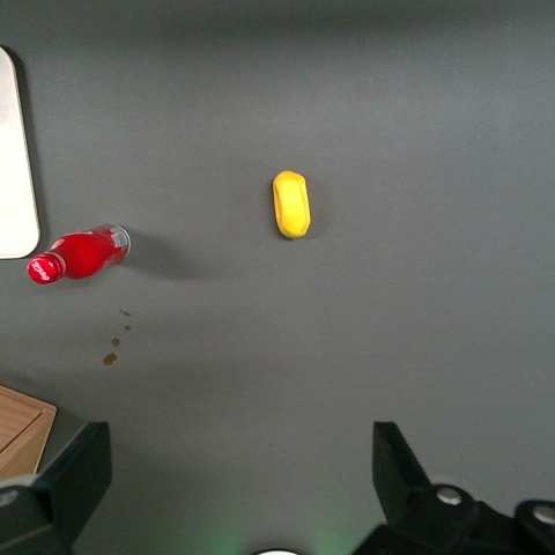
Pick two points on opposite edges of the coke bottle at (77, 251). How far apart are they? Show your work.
True span ≈ 5.3 cm
Edges: (74, 232), (83, 278)
Apparent span = √((83 − 74)² + (278 − 232)²) = 47 px
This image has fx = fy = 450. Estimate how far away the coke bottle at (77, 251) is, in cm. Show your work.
Depth = focal length × true span / apparent span = 450 × 5.3 / 47 = 50.7 cm
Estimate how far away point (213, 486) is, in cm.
67.0
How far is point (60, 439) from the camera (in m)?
0.655
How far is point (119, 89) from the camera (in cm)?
55.4
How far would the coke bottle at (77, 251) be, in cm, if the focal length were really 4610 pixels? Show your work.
Depth = focal length × true span / apparent span = 4610 × 5.3 / 47 = 519.9 cm
